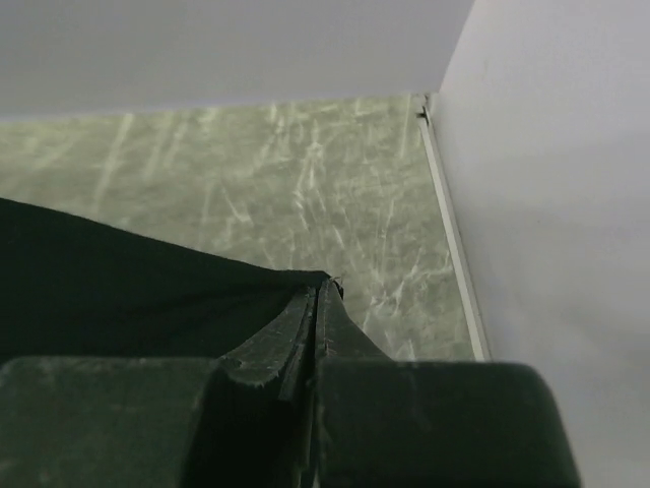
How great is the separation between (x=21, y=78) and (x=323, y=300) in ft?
1.47

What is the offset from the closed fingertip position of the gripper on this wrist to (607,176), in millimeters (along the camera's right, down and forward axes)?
(173, -58, 92)

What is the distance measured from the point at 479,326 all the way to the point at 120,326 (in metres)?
0.31

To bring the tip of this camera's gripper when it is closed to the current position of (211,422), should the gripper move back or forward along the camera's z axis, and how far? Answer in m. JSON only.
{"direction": "back", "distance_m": 0.114}

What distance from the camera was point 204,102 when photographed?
0.45 metres

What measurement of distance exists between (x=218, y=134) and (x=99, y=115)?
13.8 centimetres

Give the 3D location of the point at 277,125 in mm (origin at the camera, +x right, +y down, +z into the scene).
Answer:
(-63, -132, 453)

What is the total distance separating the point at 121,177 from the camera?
0.42 meters

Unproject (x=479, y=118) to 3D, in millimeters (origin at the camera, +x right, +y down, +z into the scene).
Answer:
(145, -121, 391)

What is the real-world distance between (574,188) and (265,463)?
0.28 m

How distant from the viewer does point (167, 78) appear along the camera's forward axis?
41.8 cm

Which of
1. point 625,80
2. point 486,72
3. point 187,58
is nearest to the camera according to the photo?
point 625,80

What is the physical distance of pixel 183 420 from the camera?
0.03m

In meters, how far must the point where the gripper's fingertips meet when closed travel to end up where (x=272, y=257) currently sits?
0.25

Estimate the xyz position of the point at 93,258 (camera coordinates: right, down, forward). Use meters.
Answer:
(-0.158, 0.011, 0.262)

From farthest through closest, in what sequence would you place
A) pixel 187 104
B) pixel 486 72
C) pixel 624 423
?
pixel 187 104 > pixel 486 72 > pixel 624 423

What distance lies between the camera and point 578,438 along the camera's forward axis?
28.7 centimetres

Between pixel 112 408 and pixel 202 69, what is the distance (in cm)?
44.3

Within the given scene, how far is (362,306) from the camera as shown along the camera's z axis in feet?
1.26

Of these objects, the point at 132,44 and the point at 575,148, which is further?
the point at 132,44

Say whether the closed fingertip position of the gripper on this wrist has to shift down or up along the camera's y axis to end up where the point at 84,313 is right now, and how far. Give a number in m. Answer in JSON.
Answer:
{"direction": "down", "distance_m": 0.029}

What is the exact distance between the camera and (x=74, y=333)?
262 millimetres

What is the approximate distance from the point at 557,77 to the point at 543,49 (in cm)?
2.7

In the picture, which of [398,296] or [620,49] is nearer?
[620,49]

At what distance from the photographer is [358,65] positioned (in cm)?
43.3

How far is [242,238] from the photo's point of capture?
0.40 meters

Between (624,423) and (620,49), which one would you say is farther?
(624,423)
